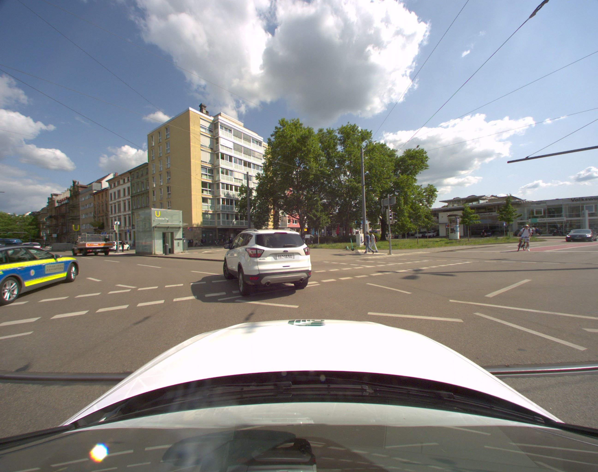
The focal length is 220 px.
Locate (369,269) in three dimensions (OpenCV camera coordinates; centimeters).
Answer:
(269, 143, 912)

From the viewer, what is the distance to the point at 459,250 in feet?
58.8

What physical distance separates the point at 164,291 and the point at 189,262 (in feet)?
28.4

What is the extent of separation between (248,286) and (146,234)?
20324 millimetres

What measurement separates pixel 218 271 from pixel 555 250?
2139 cm

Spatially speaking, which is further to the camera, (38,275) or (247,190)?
(247,190)

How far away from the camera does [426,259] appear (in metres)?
12.7

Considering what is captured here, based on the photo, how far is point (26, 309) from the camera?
5.02 m

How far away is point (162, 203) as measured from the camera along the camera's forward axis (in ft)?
138

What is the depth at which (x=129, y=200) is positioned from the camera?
5077 centimetres

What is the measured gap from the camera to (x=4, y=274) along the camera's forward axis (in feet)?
17.5

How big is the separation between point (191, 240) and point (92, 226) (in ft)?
156

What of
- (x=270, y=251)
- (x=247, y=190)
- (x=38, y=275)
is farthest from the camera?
(x=247, y=190)

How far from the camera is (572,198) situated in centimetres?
4346

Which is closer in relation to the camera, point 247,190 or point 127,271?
point 127,271

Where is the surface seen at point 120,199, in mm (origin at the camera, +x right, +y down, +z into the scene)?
(-43445, -8262, 53208)

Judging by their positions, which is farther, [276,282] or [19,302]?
[19,302]

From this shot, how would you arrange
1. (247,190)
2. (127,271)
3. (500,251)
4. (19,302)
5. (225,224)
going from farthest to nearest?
1. (225,224)
2. (247,190)
3. (500,251)
4. (127,271)
5. (19,302)

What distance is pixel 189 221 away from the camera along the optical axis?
1461 inches

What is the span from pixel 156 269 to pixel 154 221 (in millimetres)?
11679

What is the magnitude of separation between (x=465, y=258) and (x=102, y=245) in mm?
29518

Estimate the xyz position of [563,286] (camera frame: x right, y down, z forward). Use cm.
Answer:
(653, 128, 561)

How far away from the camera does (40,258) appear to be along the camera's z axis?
6.71 m
